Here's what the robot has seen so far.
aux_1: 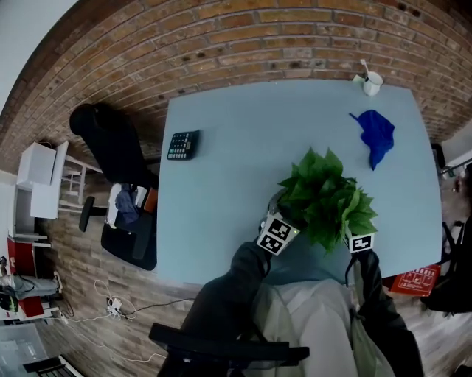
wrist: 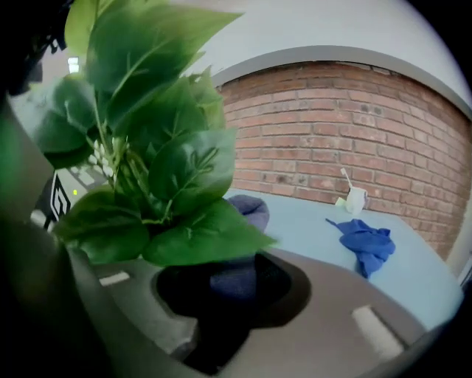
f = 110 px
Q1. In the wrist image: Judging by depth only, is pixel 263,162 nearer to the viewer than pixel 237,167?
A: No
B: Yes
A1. B

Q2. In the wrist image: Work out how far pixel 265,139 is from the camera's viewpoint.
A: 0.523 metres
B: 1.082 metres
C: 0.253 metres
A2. A

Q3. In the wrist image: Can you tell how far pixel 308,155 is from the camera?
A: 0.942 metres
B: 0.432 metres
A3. B

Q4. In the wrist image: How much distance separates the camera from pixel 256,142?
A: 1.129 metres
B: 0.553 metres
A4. B

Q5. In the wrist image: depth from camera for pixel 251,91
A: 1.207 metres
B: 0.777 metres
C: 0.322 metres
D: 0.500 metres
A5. D

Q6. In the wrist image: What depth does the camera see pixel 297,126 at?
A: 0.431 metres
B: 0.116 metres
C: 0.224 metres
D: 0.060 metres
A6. A

